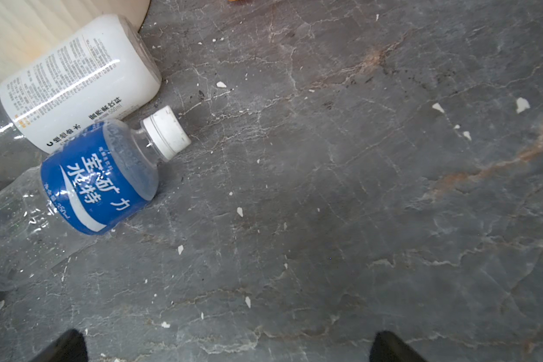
- the white cap near 168,137 physical width: 2.1 centimetres
- the bottle near 96,79 to the white cap near 168,137 straight line: 6.6 centimetres
- est. length of the white cap near 168,137: 3.0 centimetres
- range to the bottle near 96,79: 20.7 centimetres
